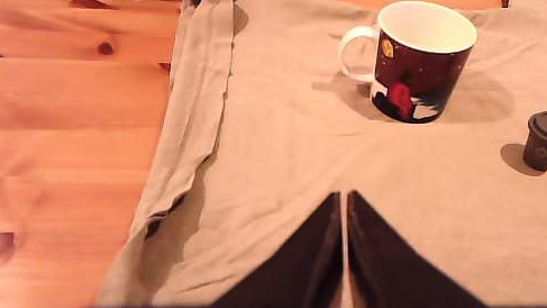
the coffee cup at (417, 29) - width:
10cm
